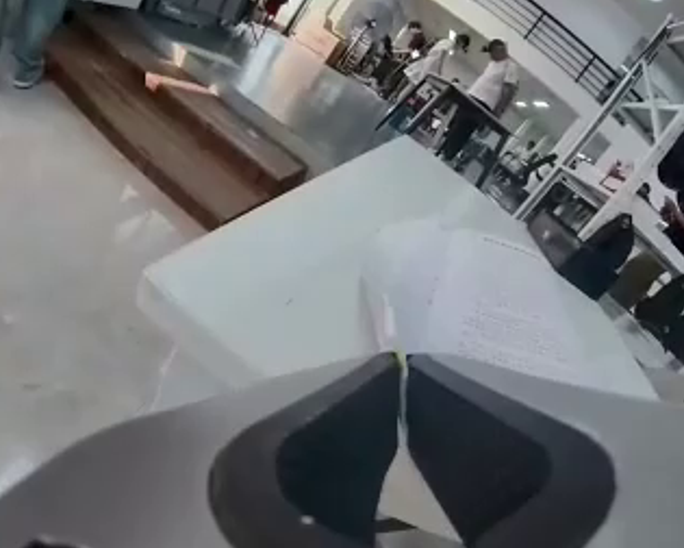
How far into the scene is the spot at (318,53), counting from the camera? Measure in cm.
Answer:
431.6 cm.
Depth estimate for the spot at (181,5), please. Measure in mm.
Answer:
1852 mm.
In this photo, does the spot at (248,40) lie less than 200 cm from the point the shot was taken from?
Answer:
No.
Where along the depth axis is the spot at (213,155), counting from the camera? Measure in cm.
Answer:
140.6 cm.
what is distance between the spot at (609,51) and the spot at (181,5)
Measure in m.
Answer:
6.641 m.
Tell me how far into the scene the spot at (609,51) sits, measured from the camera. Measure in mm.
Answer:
3754 mm.
